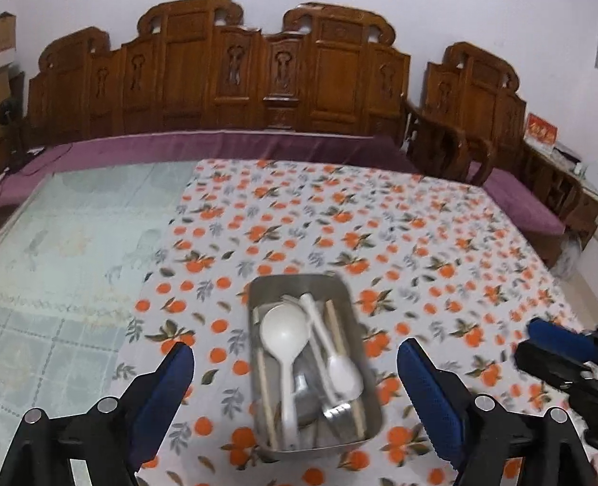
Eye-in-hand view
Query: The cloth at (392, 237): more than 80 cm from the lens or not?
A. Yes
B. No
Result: B.
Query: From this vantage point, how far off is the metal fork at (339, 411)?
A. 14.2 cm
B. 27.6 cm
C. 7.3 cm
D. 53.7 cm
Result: B.
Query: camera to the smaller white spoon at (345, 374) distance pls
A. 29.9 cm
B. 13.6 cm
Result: A.
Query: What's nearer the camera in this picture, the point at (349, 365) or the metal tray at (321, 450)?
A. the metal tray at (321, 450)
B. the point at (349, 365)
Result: A.
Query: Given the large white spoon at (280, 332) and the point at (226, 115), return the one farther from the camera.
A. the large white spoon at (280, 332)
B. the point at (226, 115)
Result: B.
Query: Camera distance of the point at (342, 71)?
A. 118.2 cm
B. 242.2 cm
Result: A.
